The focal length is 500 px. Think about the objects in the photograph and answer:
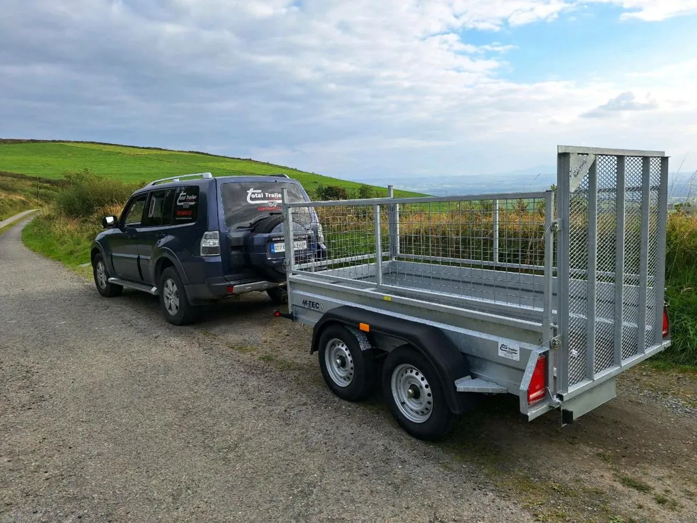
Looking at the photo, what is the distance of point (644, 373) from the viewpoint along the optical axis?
4.76 m

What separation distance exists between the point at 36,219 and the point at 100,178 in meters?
10.6

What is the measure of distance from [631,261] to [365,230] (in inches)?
86.1

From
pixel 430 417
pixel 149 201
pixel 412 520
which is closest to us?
pixel 412 520

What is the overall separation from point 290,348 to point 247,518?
10.1 ft

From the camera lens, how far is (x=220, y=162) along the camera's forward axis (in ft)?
201

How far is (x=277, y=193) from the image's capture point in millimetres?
6992

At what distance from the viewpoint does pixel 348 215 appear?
4.74m

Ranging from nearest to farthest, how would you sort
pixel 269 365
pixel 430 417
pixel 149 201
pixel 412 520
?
pixel 412 520
pixel 430 417
pixel 269 365
pixel 149 201

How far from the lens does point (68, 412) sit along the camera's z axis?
14.3 ft

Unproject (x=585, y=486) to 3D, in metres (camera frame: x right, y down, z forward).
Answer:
(1.43, 1.35, 2.99)

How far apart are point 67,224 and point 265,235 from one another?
21830 millimetres

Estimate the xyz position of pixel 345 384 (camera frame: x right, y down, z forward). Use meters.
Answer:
(-0.02, 1.07, 4.32)

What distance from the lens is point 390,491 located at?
302 cm

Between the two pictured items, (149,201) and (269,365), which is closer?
(269,365)

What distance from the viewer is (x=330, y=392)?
4.55 meters

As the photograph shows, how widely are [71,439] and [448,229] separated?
341 cm

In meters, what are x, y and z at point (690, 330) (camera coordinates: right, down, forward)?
(3.47, 0.70, 5.03)

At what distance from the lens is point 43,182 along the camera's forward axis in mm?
56438

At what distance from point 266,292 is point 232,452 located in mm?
5405

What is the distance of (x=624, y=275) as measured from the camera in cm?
349

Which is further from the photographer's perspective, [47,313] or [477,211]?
[47,313]

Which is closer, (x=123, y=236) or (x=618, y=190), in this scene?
(x=618, y=190)
